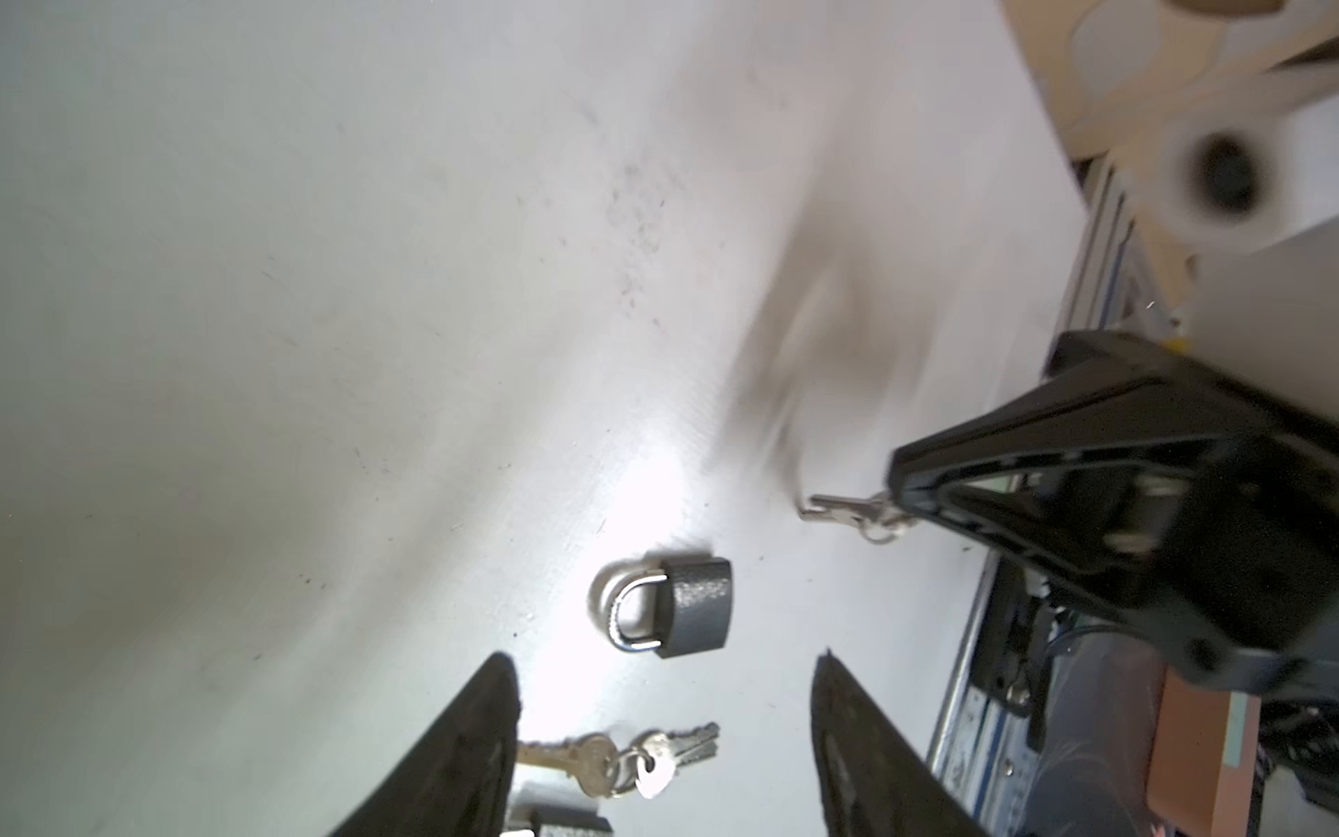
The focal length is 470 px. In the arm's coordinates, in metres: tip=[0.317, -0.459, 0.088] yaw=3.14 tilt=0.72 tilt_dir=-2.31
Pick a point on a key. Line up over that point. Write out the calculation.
Key: at (588, 759)
Going straight down, the gripper lands at: (554, 591)
Offset right in the picture ≈ 0.013 m
Offset up in the picture ≈ -0.056 m
Picture right, in the arm's axes = (cos(yaw), sin(yaw)) = (cos(3.14), sin(3.14)) = (-1.000, 0.002)
Picture up, in the arm's axes = (-sin(yaw), cos(yaw)) = (-0.002, -1.000)
Move = offset right × picture right + offset up × picture up = 0.013 × (-1.000, 0.002) + (-0.056) × (-0.002, -1.000) = (-0.013, 0.056) m
Target = tip + move = (0.317, -0.459) + (-0.013, 0.056) = (0.304, -0.403) m
Length of the move = √((-0.013)² + 0.056²) = 0.057 m
Lined up before moving (within 0.02 m)? 0.057 ≥ 0.02, so no
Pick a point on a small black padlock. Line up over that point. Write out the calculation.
Small black padlock: at (694, 585)
Going straight down, the gripper lands at: (554, 591)
Offset right in the picture ≈ 0.049 m
Offset up in the picture ≈ -0.003 m
Picture right, in the arm's axes = (cos(yaw), sin(yaw)) = (cos(3.14), sin(3.14)) = (-1.000, 0.002)
Picture up, in the arm's axes = (-sin(yaw), cos(yaw)) = (-0.002, -1.000)
Move = offset right × picture right + offset up × picture up = 0.049 × (-1.000, 0.002) + (-0.003) × (-0.002, -1.000) = (-0.049, 0.003) m
Target = tip + move = (0.317, -0.459) + (-0.049, 0.003) = (0.268, -0.456) m
Length of the move = √((-0.049)² + 0.003²) = 0.049 m
Lined up before moving (within 0.02 m)? 0.049 ≥ 0.02, so no
